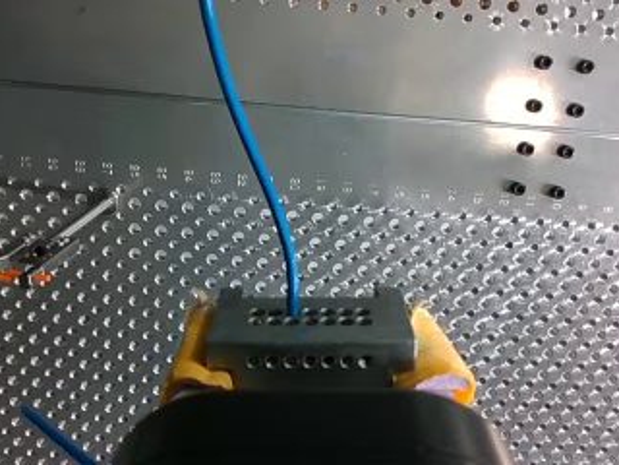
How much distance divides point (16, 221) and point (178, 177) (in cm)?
13.0

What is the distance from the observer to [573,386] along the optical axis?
1.630 feet

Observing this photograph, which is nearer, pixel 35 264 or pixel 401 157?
pixel 35 264

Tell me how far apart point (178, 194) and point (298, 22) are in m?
0.152

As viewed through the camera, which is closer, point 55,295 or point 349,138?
point 349,138

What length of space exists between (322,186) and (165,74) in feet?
0.453

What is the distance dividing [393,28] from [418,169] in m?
0.101

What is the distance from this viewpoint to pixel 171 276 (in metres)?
0.458

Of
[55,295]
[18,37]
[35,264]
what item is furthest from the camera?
[55,295]

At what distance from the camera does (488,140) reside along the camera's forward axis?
433mm

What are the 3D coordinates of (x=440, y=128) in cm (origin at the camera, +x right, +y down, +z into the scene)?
(9.5, -7.6, 43.0)

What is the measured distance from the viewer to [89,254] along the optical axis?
45.2 centimetres

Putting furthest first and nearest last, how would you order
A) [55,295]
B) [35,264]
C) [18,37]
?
[55,295]
[18,37]
[35,264]

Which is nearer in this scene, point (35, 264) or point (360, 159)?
point (35, 264)

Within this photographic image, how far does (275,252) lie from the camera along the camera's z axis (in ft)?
1.497

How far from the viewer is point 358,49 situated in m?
0.413

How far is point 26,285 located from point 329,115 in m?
0.236

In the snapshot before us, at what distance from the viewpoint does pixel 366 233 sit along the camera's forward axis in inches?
17.78

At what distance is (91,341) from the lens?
47.3 centimetres

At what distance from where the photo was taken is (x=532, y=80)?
42.2cm

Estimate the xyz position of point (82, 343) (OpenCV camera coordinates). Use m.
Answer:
(-0.187, 0.092, 0.475)

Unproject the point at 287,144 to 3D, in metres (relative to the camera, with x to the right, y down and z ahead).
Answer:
(-0.016, -0.065, 0.431)
